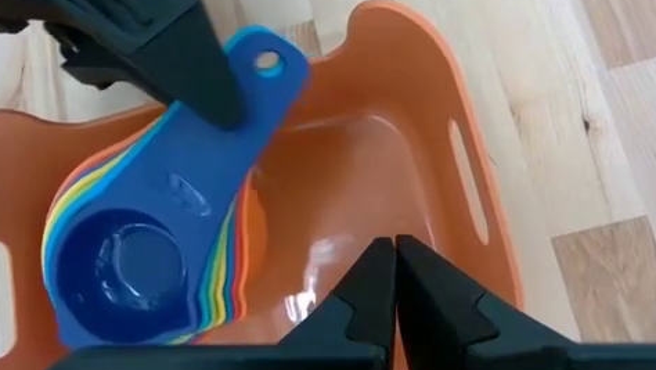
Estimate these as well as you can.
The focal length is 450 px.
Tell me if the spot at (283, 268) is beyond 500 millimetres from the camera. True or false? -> False
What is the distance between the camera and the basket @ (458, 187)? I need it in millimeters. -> 207 millimetres
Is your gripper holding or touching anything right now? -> One dark finger overlaps the blue cup's handle and seems to be touching it, but I can't see a clear grip.
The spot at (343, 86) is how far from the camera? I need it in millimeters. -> 219 millimetres
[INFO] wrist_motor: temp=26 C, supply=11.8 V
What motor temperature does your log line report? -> 26 C
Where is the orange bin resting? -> On the wooden surface.
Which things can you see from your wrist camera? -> I can see a stack of colourful measuring cups, an orange plastic bin, a wooden surface and dark gripper parts.
